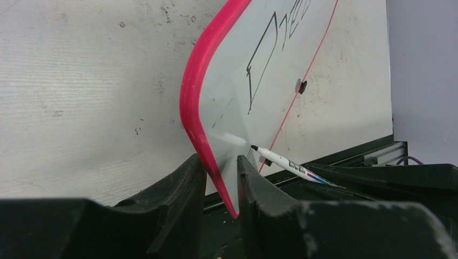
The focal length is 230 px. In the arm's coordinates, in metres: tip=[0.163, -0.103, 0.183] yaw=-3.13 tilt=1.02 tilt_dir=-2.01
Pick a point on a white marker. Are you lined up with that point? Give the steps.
White marker: pixel (291, 167)
Spot straight below the gripper: (219, 158)
Gap right in the picture ≈ 0.102 m
Gap up in the picture ≈ -0.017 m
Picture right, in the arm's axes = (cos(yaw), sin(yaw)) = (cos(-3.13), sin(-3.13)) = (-1.000, -0.012)
Picture up, in the arm's axes = (-sin(yaw), cos(yaw)) = (0.012, -1.000)
Move = gap right × picture right + gap up × picture up = 0.102 × (-1.000, -0.012) + (-0.017) × (0.012, -1.000) = (-0.102, 0.016) m
Goal = tip + move = (0.163, -0.103) + (-0.102, 0.016) = (0.061, -0.087) m
Length of the move = √((-0.102)² + 0.016²) = 0.103 m
Lined up (within 0.02 m)? 0.103 ≥ 0.02, so no
